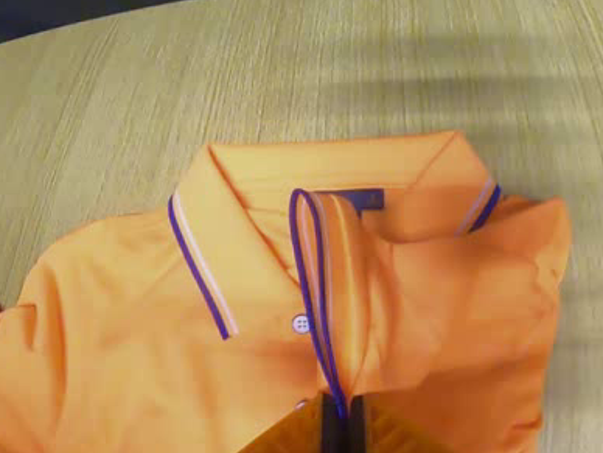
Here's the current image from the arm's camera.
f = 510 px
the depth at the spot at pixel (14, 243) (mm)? about 321 millimeters
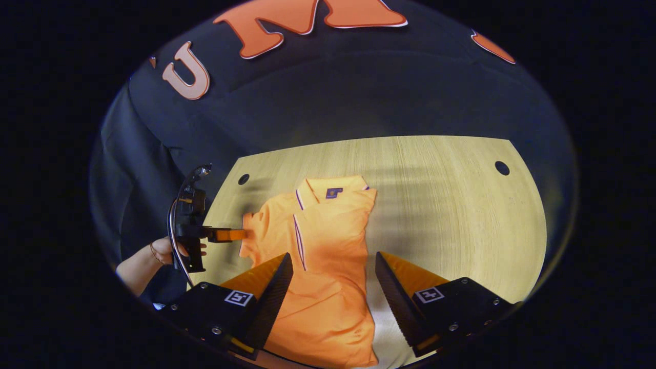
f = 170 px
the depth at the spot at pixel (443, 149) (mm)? about 369 millimeters
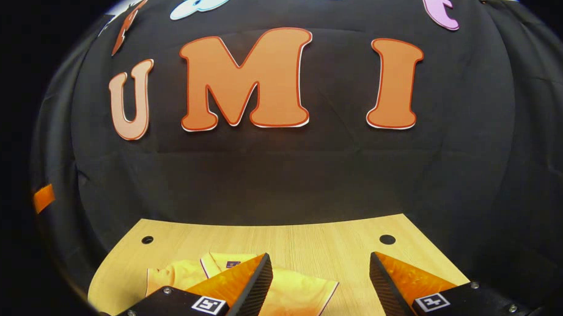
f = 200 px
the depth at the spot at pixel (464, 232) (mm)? about 487 millimeters
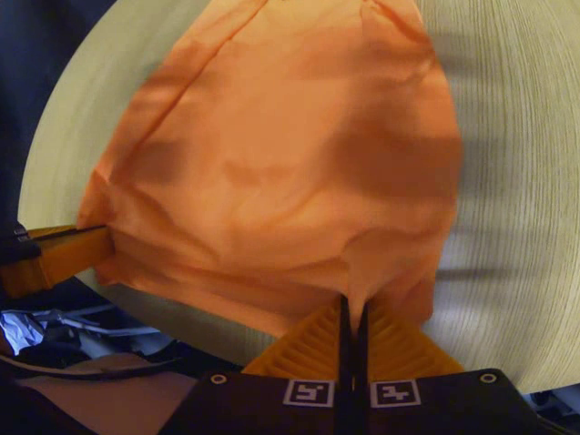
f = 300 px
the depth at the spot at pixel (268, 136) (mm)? about 180 millimeters
